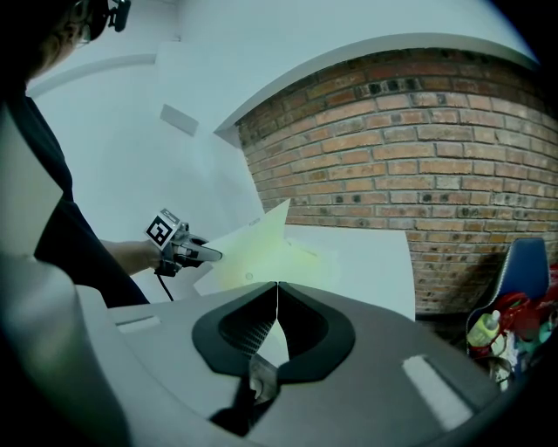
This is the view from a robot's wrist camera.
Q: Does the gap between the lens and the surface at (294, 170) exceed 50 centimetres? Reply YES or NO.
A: YES
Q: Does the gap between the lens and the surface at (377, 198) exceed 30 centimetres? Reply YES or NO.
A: YES
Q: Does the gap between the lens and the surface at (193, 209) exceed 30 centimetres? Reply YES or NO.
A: YES
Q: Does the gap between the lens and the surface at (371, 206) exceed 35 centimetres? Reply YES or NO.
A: YES
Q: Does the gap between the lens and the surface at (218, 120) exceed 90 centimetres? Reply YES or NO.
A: NO
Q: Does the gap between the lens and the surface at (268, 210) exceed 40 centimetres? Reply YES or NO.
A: YES
